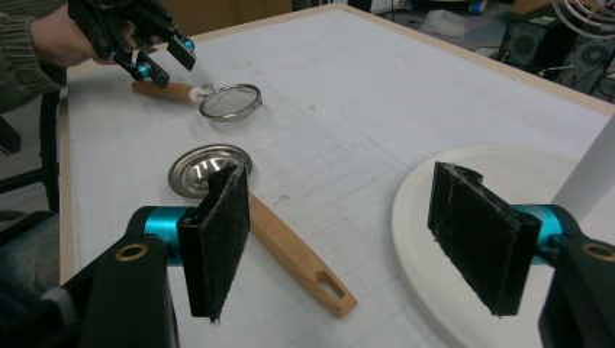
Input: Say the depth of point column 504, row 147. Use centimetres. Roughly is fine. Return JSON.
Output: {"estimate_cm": 28}
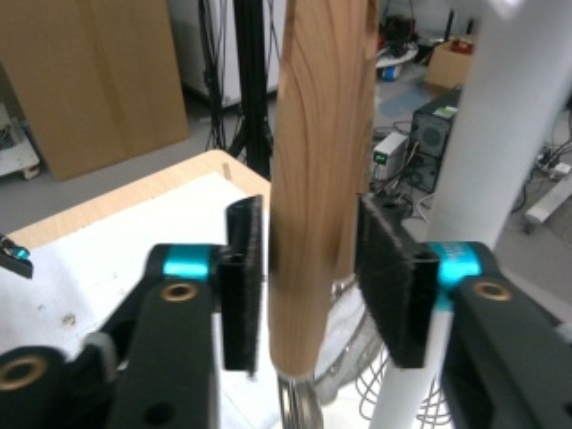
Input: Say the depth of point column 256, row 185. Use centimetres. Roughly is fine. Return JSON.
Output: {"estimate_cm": 74}
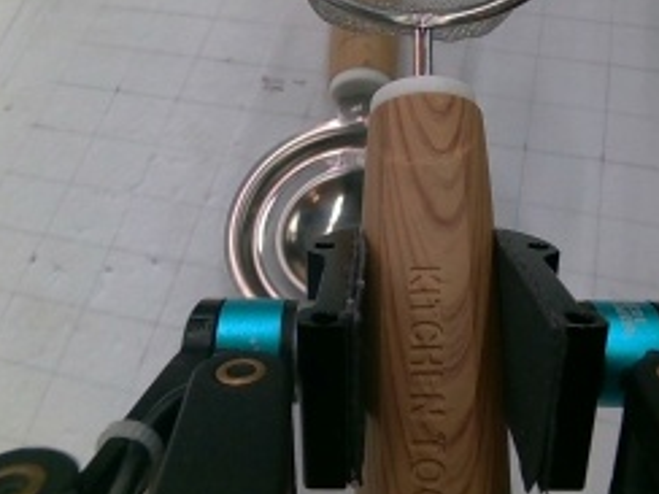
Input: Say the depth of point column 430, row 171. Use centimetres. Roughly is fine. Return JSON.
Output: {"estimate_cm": 8}
